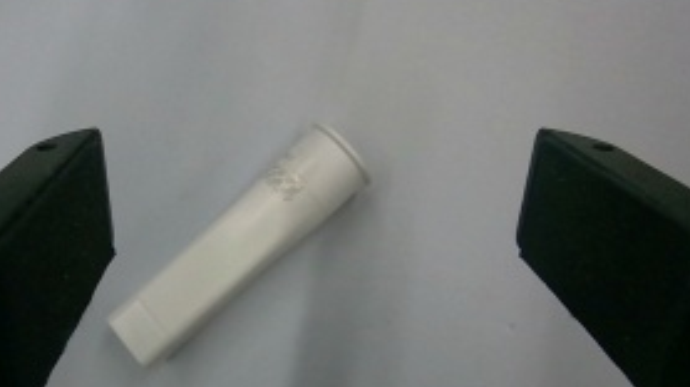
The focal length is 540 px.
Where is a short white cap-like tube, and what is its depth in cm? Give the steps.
Position in the image: (241, 244)
Endpoints: (126, 349), (349, 145)
Apparent span = sqrt((349 - 126)^2 + (349 - 145)^2) = 302 px
Physical span ≈ 8.9 cm
Depth = focal length * physical span / apparent span = 540 * 8.9 / 302 = 15.9 cm
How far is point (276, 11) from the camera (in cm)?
20.0
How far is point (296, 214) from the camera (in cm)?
16.0
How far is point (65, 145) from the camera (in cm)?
9.5
